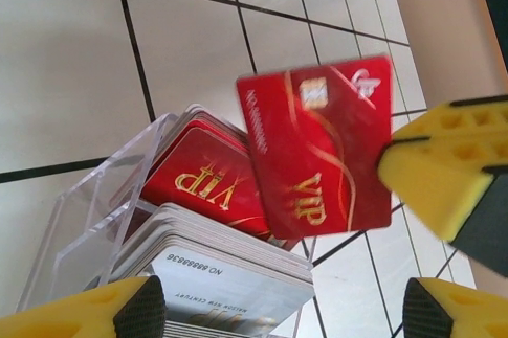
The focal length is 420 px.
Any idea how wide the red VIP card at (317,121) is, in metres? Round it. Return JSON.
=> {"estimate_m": 0.05}
